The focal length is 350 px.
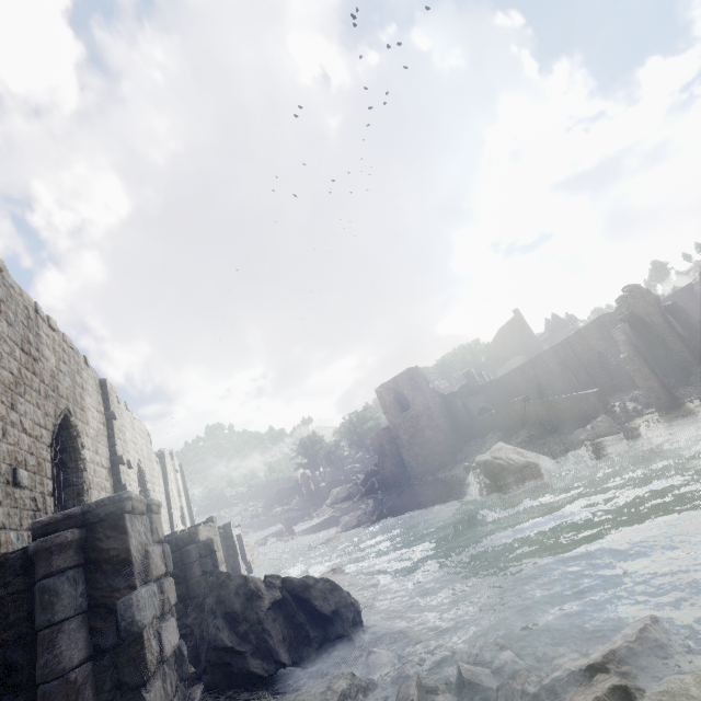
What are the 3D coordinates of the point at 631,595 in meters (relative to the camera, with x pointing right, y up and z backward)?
(6.68, -5.82, -8.34)

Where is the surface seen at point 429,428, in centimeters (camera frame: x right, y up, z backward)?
(871, -859, -3844)

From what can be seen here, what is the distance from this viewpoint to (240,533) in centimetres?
2895

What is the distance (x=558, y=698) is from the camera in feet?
16.4

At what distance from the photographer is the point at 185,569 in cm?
1179

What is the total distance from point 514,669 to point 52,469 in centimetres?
1088

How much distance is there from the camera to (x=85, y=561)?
4.52 metres

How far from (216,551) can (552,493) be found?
58.6 feet

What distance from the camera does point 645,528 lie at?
12234 mm

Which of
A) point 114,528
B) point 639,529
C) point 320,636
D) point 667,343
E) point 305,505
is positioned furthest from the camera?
point 305,505

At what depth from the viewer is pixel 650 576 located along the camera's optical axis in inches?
346

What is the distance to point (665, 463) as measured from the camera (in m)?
16.0

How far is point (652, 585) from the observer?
27.9 ft

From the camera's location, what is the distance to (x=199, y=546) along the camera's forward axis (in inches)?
480

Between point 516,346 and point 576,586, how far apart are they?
7135cm

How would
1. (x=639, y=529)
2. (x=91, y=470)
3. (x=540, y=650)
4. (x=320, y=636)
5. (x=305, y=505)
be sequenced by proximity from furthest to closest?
(x=305, y=505) > (x=639, y=529) > (x=91, y=470) > (x=320, y=636) > (x=540, y=650)

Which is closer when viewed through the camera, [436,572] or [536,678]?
[536,678]

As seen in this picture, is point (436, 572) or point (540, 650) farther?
point (436, 572)

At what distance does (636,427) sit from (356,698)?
2234 centimetres

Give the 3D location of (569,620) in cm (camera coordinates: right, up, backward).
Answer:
(491, -607, -788)

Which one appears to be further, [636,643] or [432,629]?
[432,629]

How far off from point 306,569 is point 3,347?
16875mm

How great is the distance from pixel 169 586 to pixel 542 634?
7.75 meters
